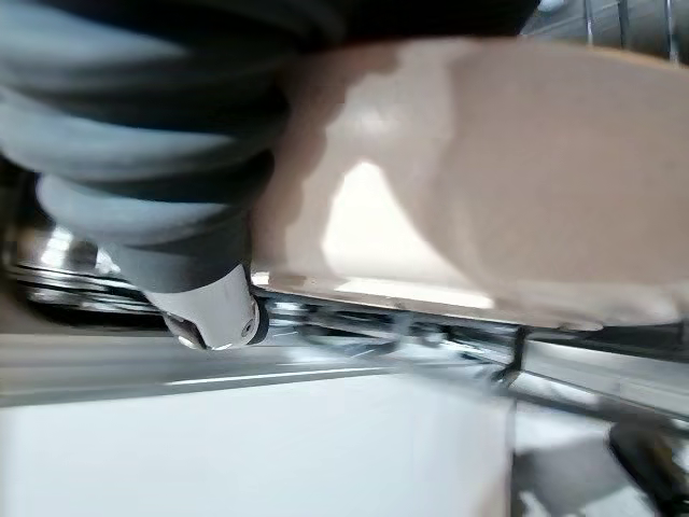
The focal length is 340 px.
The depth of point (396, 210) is 3.6 inches.
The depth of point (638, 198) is 3.2 inches.
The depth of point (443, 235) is 3.6 inches.
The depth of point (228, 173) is 2.5 inches.
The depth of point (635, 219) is 3.3 inches.
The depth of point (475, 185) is 3.4 inches.
